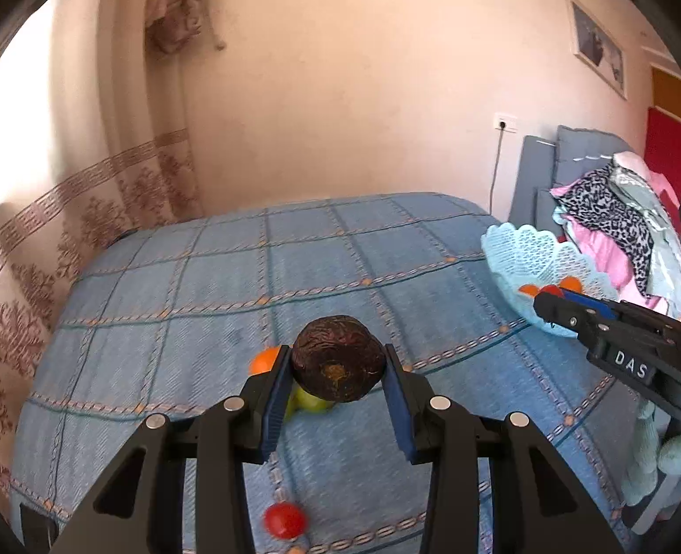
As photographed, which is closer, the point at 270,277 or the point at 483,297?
the point at 483,297

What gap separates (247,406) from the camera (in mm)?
71

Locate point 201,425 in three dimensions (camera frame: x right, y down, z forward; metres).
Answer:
(-0.039, 0.041, 0.060)

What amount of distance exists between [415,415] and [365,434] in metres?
0.141

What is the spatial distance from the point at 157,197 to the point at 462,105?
131.7 centimetres

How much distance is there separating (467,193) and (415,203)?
999 mm

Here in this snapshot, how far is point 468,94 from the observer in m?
0.977

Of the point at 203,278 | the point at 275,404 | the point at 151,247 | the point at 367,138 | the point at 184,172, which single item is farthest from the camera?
the point at 367,138

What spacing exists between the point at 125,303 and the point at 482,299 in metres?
0.467

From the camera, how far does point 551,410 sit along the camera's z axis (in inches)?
6.74

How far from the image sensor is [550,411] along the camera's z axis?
17.1 cm

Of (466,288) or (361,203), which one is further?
(361,203)

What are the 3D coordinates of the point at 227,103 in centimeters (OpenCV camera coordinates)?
(-44.4, -69.4, 84.7)

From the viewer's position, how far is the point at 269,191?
111.3 centimetres

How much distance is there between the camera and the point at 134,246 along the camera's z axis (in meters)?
0.408

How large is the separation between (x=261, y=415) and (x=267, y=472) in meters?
0.138

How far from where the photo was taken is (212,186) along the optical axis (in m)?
1.037

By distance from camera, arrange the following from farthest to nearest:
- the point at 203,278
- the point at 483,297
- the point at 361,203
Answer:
1. the point at 361,203
2. the point at 203,278
3. the point at 483,297

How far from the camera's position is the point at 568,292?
154 mm

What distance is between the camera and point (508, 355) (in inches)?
9.05

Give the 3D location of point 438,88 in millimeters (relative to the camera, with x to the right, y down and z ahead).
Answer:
(448, -858, 952)

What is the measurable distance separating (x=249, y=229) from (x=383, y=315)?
0.286 m

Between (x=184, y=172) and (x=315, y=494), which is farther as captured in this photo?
(x=184, y=172)
